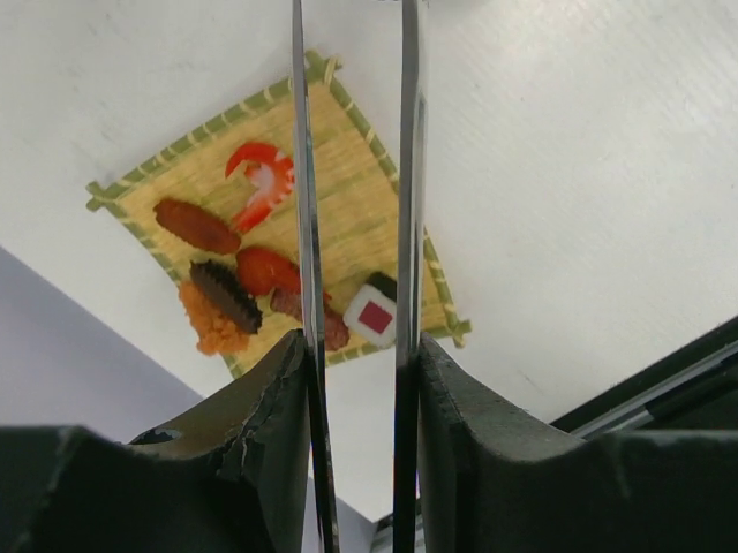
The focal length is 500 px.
I need the actual distance from point (253, 498) to point (486, 112), not the on-screen one. (in m)
0.286 metres
Point (486, 112) — depth, in m?
0.310 metres
If I'm looking through this camera, how far away is point (574, 176), in m?
0.318 metres
Distance of point (177, 395) from the lens, in m?
0.494 metres
